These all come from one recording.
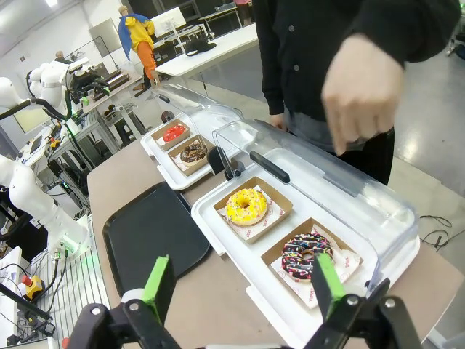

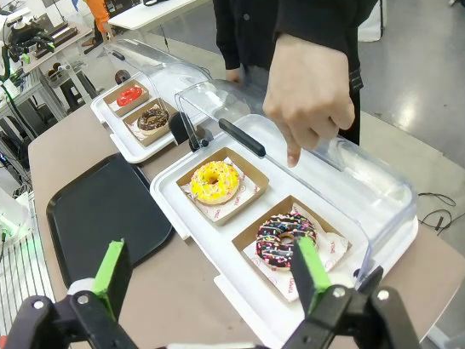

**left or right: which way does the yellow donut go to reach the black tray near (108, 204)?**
left

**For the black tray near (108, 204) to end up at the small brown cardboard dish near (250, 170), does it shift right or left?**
right

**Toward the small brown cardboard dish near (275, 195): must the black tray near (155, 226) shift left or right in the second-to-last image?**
right

